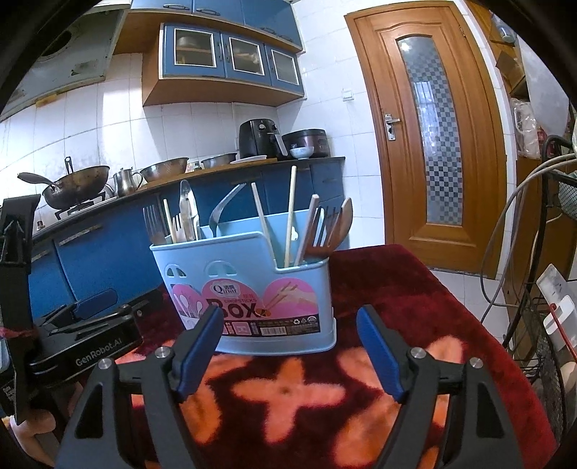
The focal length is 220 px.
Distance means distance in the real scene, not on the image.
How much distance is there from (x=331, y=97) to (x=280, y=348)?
5.417 ft

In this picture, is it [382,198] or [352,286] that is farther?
[382,198]

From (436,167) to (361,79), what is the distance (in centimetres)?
77.8

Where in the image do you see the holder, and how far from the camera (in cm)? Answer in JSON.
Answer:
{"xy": [249, 289], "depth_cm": 19.7}

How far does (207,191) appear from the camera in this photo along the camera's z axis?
0.739 meters

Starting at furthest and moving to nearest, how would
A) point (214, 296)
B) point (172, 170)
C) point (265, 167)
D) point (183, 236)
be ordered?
point (265, 167) → point (172, 170) → point (183, 236) → point (214, 296)

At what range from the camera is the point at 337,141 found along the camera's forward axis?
56.51 inches

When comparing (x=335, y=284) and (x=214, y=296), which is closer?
(x=214, y=296)

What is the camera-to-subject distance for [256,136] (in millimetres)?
1116

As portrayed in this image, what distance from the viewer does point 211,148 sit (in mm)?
1235

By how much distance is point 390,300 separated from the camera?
281 millimetres

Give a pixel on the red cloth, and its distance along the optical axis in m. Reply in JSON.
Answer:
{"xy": [415, 289], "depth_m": 0.291}

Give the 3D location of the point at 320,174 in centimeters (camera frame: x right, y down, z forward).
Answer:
(19.4, -46.5, 128.8)

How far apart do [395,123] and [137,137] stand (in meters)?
1.528

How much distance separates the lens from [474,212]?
1004 mm

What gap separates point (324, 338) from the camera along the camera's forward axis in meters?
0.220

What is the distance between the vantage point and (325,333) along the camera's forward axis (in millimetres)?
218

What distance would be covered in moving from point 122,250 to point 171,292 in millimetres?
472

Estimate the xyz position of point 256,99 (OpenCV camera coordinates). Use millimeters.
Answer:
(-235, -1090, 1319)
